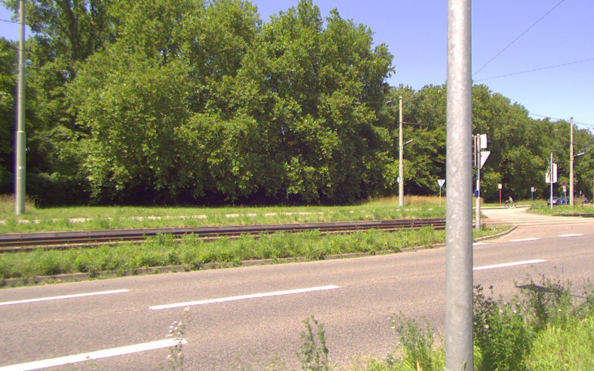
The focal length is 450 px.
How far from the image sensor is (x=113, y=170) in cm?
3738

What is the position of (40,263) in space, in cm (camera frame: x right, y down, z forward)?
(-488, 144, 876)

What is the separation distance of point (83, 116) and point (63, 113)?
40.3ft

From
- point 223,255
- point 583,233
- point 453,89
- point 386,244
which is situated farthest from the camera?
point 583,233

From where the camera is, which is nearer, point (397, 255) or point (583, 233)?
point (397, 255)

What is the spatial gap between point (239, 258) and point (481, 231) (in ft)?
32.2

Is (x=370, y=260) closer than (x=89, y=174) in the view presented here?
Yes

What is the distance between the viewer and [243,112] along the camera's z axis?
39.7 meters

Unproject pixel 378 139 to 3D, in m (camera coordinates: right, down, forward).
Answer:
(10.10, -5.45, 55.28)

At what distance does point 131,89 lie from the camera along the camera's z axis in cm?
3491

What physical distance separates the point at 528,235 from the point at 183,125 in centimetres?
2772

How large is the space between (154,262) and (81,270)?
4.57ft

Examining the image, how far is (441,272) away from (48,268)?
753 cm

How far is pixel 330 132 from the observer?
4485 cm

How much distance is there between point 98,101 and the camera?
3779 cm

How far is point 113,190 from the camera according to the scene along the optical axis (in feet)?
135

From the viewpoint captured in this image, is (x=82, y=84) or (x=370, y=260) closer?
(x=370, y=260)

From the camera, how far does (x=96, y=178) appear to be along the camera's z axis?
125 feet

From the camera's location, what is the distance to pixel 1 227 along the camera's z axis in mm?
15418

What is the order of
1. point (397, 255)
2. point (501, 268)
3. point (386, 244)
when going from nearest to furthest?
1. point (501, 268)
2. point (397, 255)
3. point (386, 244)

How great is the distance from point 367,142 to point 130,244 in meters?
50.8

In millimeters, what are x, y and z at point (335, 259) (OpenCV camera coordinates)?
(911, 1699, 10606)

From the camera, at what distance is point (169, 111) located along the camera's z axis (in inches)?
1575
